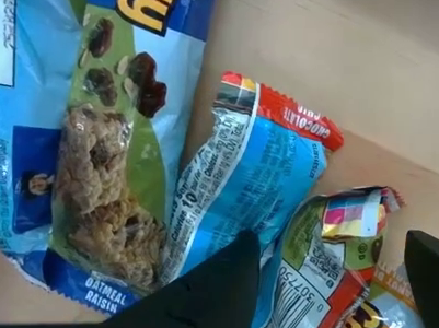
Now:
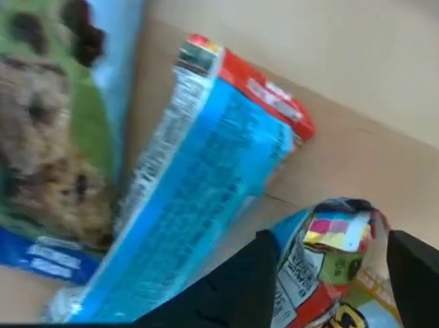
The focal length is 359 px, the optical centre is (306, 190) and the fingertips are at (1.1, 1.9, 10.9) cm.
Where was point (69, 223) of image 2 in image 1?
[119, 262]
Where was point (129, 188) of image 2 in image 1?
[179, 225]
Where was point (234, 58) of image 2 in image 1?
[269, 91]
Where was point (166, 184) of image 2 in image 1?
[213, 218]
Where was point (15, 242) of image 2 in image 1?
[77, 276]
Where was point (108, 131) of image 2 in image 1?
[164, 177]
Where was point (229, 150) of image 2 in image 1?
[273, 180]
